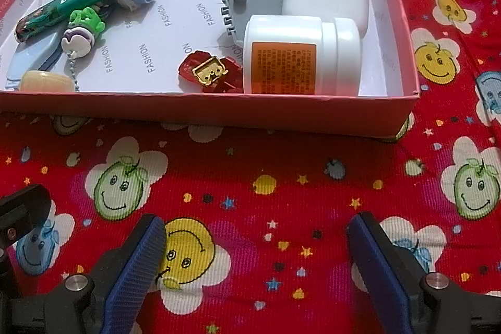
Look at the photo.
### Tell me the width of the orange label at x=283, y=66 in the real world.
1) 2.3 cm 2) 6.5 cm 3) 3.9 cm
1

### Depth to the orange label at x=283, y=66, please.
1) 7.1 cm 2) 4.5 cm 3) 11.2 cm
3

